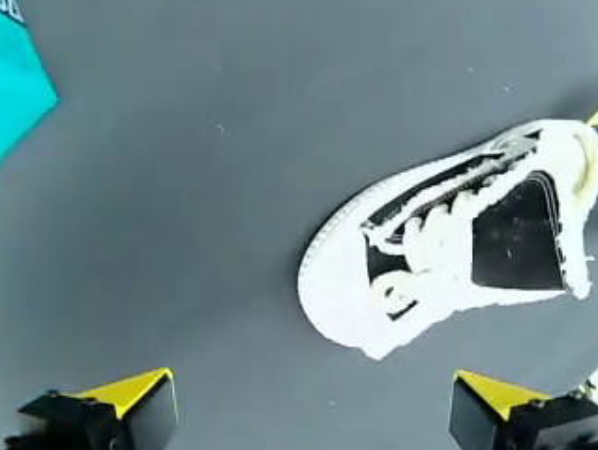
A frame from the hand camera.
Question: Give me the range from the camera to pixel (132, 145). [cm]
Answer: ~27.9 centimeters

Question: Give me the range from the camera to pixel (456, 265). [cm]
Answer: ~20.9 centimeters

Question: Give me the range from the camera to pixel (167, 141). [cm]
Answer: ~28.0 centimeters

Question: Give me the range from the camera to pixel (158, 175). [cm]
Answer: ~28.3 centimeters

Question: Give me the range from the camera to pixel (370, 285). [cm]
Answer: ~24.3 centimeters

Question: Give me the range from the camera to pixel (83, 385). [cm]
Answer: ~29.8 centimeters

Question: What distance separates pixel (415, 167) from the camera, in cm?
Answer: ~28.8 centimeters

